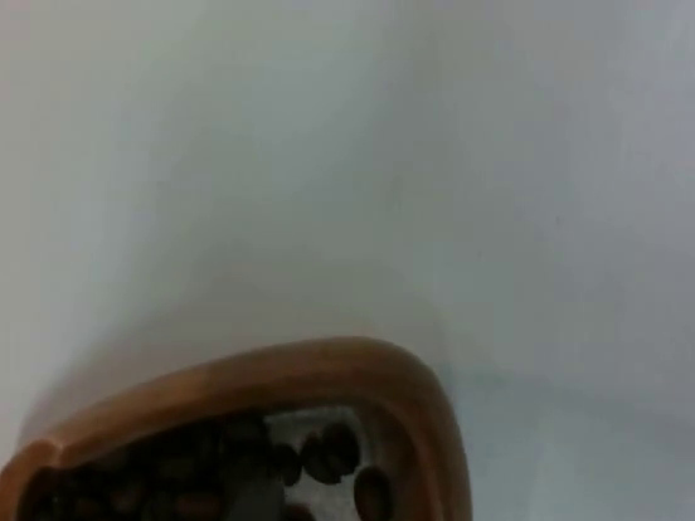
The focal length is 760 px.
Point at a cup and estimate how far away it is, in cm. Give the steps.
Location: (393, 379)
Endpoints: (1, 471), (467, 471)
Size in the image = 467 - 1 = 466 px
Physical size ~ 9.5 cm
Depth = focal length * physical size / size in the image = 760 * 9.5 / 466 = 15.5 cm
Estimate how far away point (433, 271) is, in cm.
16.6
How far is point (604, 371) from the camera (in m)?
0.167
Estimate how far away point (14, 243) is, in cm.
16.9
